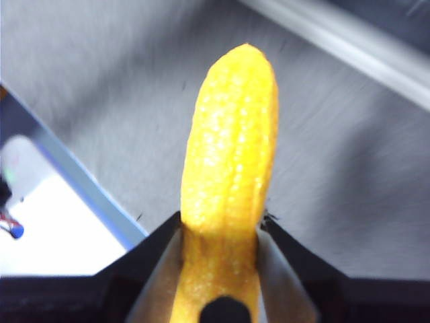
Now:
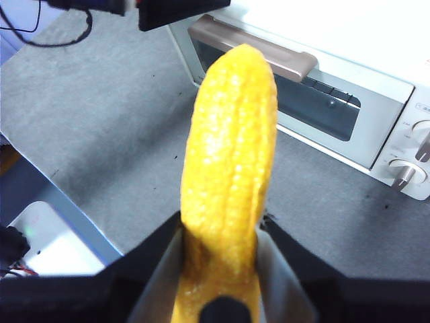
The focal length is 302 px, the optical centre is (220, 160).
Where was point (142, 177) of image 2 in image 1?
[140, 113]
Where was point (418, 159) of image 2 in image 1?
out of view
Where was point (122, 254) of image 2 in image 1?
[119, 207]
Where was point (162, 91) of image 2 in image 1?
out of view
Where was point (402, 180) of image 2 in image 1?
out of view
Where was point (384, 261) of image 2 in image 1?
out of view
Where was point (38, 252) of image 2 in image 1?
[21, 200]
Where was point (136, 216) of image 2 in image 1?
[135, 162]
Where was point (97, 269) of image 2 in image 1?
[90, 223]
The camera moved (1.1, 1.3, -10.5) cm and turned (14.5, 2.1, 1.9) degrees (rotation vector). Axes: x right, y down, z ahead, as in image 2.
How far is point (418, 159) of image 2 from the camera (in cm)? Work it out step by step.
Match in image 1: out of view, so can't triangulate
Estimated depth ≈ 26.0 cm
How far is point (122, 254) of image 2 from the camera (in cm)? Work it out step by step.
Match in image 1: (119, 207)
Lens distortion: small
Without the rotation = (119, 207) rotated by (-14.5, -2.1, -1.9) degrees = (101, 296)
Disparity in y = 296 − 254 = 42 px
Pixels from centre = 296 − 160 = 136 px
Depth = (focal length × move down − pixels from centre × move ahead) ÷ disparity = (302 × 1.3 − 136 × (-10.5)) ÷ 42 = (392.6 − (-1428)) ÷ 42 = 1820.6 ÷ 42 = 43.3 cm
